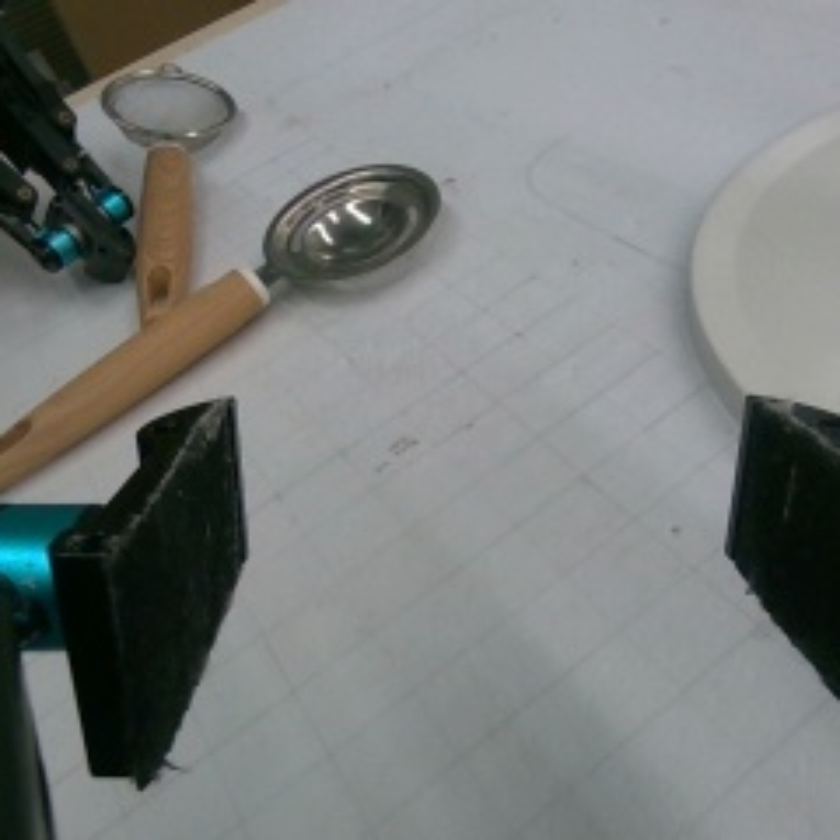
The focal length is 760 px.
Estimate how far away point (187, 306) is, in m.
0.277
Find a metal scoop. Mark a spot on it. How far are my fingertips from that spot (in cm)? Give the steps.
Where the fingertips would meet: at (470, 462), depth ≈ 11.2 cm
Metal scoop: at (355, 218), depth ≈ 30.7 cm
Ahead = object depth - fingertip depth = 30.7 - 11.2 = 19.5 cm
Right of the fingertips ≈ -3.1 cm
Down from the fingertips ≈ -8.7 cm
Distance = √(ahead² + right² + down²) = √(19.5² + (-3.1)² + (-8.7)²) = 21.6 cm
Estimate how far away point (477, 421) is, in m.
0.233
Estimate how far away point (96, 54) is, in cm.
165.4
